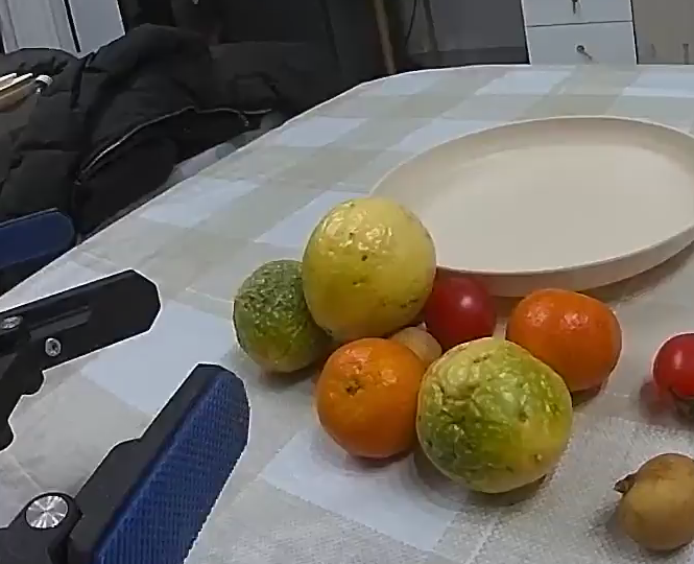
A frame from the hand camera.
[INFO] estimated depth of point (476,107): 596 mm.
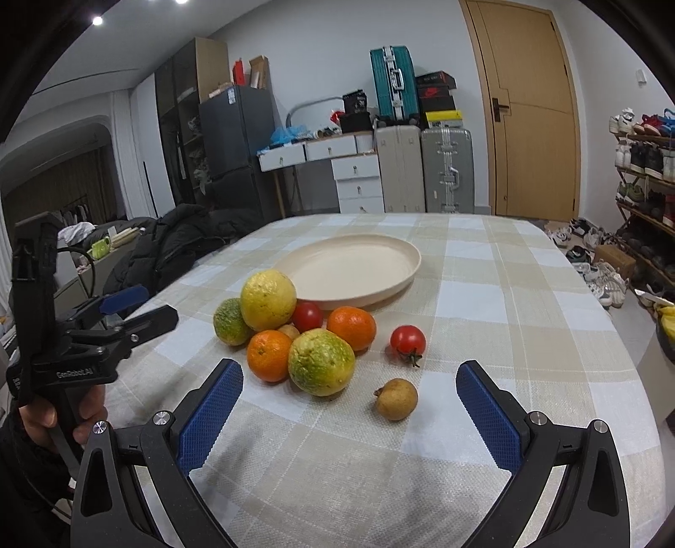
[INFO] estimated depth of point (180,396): 205 mm.
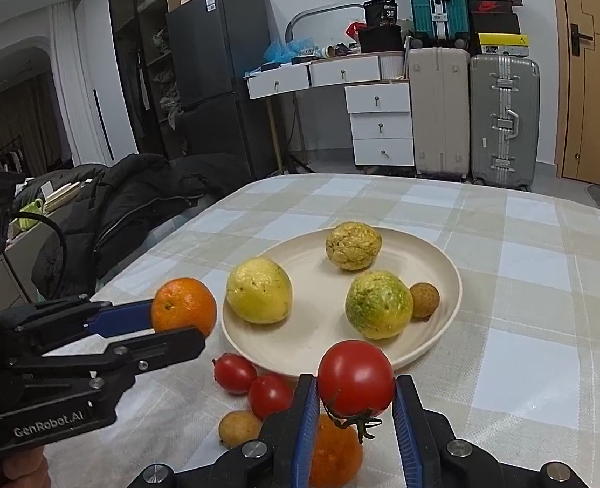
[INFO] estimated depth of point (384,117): 2169 mm.
